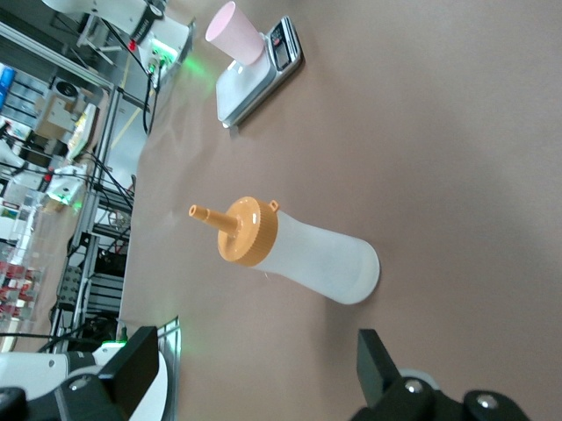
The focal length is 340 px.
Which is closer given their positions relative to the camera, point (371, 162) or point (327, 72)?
point (371, 162)

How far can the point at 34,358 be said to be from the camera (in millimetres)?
467

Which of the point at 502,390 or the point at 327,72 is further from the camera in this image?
the point at 327,72

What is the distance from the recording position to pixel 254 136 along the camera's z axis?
1.987ft

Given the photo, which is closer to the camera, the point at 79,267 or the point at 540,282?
the point at 540,282

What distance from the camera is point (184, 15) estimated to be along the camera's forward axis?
1.250m

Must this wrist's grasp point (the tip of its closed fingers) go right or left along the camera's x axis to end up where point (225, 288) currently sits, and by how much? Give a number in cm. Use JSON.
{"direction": "left", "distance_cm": 7.8}

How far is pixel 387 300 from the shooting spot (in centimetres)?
32.5

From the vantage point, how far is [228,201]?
1.950 feet

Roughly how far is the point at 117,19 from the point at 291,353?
1086mm

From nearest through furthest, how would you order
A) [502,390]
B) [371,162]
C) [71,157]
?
[502,390]
[371,162]
[71,157]

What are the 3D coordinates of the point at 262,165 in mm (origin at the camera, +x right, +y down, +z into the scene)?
(-33, -76, 554)

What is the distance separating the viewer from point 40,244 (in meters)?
1.862

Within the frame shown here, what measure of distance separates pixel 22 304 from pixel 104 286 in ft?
1.318

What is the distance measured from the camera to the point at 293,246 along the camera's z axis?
0.885 ft

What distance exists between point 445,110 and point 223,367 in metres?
0.418

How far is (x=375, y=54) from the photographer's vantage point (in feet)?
1.482

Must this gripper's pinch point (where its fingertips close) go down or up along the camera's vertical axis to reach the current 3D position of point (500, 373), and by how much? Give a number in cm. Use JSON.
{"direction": "down", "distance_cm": 5.8}

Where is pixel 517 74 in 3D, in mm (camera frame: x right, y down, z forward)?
(214, -125, 307)

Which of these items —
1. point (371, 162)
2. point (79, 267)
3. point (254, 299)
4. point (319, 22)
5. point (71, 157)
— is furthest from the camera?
point (71, 157)

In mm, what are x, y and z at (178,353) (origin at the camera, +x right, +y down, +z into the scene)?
(-170, 231, 550)

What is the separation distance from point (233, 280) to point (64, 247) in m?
1.257

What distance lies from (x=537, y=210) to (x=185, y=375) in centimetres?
49.9

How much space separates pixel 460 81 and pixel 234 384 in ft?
1.448

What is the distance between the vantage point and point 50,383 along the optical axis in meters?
0.439

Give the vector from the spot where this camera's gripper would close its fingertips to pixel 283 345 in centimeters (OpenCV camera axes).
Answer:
(1.1, 9.7, 23.6)

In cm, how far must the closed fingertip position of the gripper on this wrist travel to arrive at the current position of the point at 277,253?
10.2
